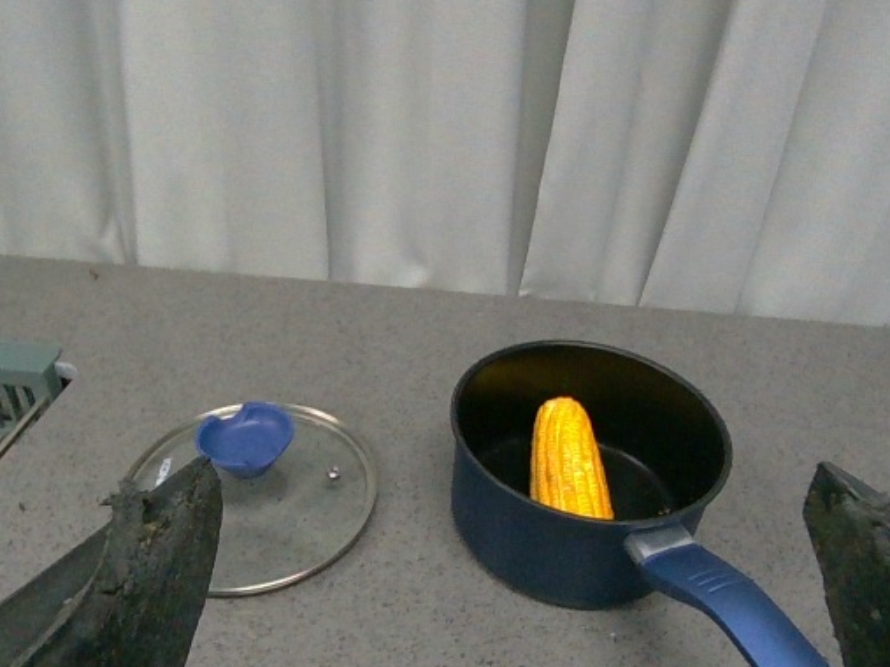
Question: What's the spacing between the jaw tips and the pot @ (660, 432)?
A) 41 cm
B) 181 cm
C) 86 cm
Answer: A

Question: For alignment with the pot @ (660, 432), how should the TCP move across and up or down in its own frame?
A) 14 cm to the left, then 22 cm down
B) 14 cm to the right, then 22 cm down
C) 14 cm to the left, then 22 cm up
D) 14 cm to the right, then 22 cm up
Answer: B

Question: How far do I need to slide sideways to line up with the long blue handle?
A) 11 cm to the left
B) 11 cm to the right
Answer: B

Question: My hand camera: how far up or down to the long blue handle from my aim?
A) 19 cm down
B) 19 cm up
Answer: A

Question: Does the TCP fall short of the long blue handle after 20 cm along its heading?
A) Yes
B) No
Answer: B

